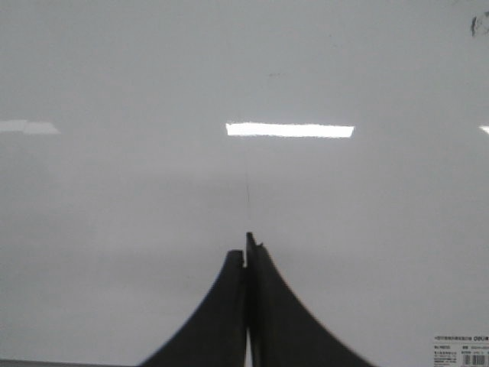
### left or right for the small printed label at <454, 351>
Right

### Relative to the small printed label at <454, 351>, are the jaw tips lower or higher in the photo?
Higher

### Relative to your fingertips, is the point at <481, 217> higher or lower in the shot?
Higher

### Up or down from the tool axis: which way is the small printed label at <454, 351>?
Down

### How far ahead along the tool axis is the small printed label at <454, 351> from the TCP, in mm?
145mm

